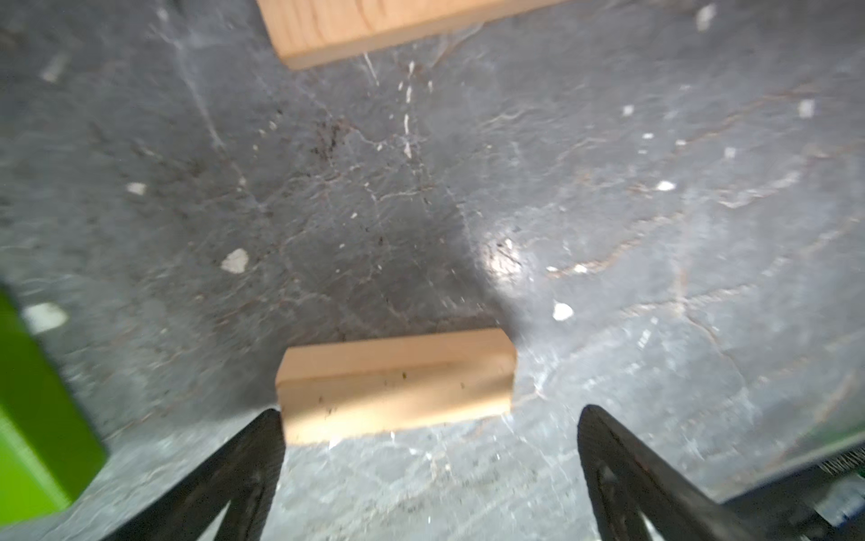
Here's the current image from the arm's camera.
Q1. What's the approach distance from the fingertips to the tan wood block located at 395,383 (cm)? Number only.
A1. 0.6

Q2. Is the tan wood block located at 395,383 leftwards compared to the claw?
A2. Yep

